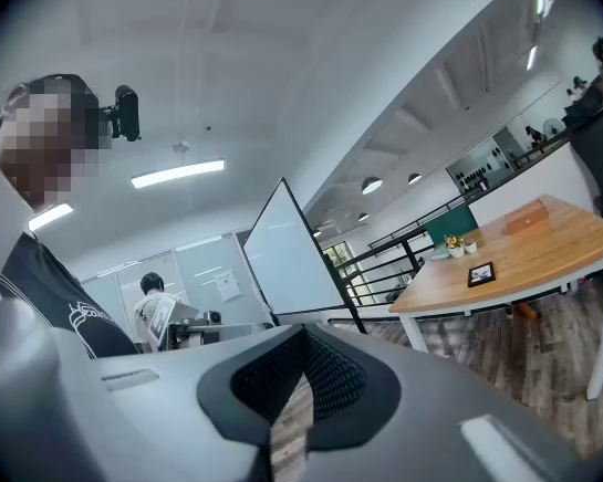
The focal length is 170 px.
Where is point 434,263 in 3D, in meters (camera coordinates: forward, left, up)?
(0.929, -0.885, -0.149)

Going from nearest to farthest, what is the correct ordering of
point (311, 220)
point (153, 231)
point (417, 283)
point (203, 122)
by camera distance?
point (417, 283) → point (203, 122) → point (153, 231) → point (311, 220)

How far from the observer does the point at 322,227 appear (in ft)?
20.245

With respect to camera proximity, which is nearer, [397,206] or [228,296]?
[228,296]

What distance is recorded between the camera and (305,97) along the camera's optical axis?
6.948 feet

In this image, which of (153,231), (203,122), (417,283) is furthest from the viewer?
(153,231)

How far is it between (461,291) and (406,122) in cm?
496.7

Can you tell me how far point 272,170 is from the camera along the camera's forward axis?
11.397 ft

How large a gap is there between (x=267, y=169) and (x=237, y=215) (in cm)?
114.2

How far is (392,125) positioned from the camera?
347.5cm

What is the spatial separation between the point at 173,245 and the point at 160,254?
256 mm

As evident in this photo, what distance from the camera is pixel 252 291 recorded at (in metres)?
2.807

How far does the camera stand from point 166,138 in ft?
6.377

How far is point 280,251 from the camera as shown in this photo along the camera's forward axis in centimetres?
132.0

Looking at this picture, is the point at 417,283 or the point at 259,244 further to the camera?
the point at 259,244

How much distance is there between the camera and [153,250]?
2.311 m

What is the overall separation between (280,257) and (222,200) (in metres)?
2.645

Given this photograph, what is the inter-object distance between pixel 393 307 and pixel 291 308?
3.081 ft

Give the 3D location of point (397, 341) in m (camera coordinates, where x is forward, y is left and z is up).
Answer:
(1.455, -1.016, -1.064)

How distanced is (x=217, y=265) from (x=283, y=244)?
79.89 inches

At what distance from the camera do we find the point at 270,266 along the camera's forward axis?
1.552 meters

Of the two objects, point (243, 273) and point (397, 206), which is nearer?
point (243, 273)

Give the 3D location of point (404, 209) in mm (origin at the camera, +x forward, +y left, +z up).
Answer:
(5986, -4108, 1286)
